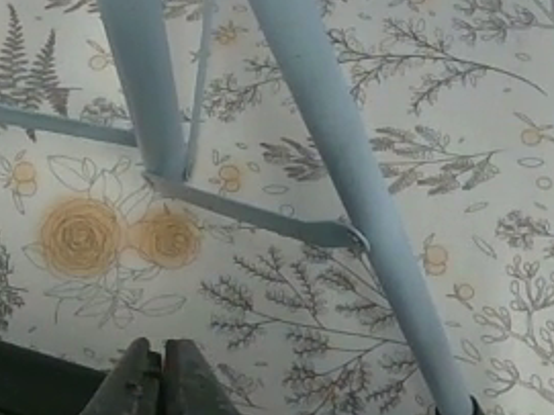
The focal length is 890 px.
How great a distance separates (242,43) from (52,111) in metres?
0.10

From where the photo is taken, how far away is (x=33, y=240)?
15.81 inches

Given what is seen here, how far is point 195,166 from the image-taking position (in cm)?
41.6

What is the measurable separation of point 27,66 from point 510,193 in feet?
0.78

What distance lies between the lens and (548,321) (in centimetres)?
39.7

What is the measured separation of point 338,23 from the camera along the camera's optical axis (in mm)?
444

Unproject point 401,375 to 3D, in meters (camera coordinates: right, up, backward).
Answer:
(0.052, -0.072, -0.387)

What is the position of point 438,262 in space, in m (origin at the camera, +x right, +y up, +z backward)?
(0.070, -0.025, -0.405)

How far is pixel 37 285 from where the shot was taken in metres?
0.39

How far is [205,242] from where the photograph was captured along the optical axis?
40.4 cm

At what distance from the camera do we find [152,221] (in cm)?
40.7

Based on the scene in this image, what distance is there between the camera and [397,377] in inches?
15.23

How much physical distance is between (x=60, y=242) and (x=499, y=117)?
0.21 metres

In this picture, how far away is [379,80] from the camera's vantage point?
17.11 inches

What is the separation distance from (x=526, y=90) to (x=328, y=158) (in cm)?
22.9

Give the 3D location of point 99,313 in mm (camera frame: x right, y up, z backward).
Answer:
(-81, -48, -391)
